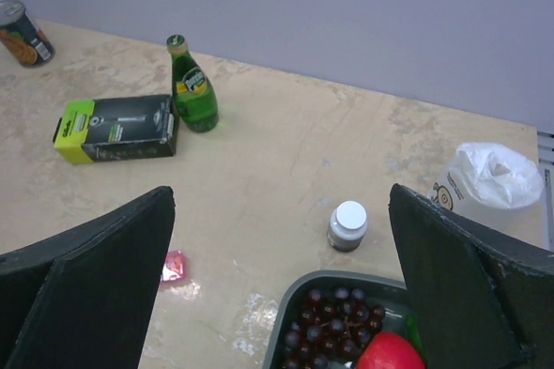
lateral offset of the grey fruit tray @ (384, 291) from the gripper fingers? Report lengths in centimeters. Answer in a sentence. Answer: Lining my fingers up with the grey fruit tray @ (384, 291) takes a sideways move of 12.7 cm to the right.
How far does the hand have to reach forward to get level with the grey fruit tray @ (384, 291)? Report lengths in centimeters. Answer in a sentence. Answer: In the pointing direction, the distance still to close between the jaws and the grey fruit tray @ (384, 291) is 7.7 cm.
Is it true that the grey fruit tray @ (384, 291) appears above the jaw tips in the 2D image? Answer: No.
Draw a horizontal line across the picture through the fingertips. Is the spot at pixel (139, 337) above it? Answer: No.
